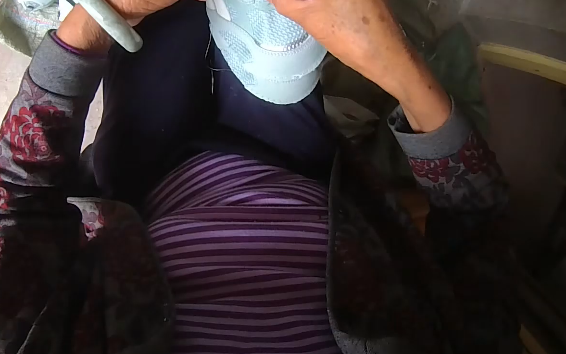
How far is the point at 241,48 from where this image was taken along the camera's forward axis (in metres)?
0.270

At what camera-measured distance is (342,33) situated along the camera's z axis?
0.187 meters

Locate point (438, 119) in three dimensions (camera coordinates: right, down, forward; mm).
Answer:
(128, -43, 214)

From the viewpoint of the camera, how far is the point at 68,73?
159mm

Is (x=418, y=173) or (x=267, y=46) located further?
(x=418, y=173)

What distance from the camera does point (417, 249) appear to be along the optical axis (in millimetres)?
253

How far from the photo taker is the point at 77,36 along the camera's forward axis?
0.147 metres

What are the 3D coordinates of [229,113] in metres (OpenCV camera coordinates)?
(-0.063, -0.075, 0.342)

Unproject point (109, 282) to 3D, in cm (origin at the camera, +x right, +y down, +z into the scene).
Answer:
(-12.1, 8.0, 17.7)

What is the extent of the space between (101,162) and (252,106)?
189mm

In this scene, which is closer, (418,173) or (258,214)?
(258,214)

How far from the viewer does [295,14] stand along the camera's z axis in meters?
0.202

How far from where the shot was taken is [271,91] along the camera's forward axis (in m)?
0.302

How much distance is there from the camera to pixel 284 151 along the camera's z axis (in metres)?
0.342

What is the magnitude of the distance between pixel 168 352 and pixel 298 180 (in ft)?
0.749

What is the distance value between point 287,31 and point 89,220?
12.80 inches

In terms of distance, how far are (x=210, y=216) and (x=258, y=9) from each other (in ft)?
0.627

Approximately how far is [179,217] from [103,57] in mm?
153

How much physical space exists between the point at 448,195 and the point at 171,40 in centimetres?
32.1

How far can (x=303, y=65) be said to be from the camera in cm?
26.8
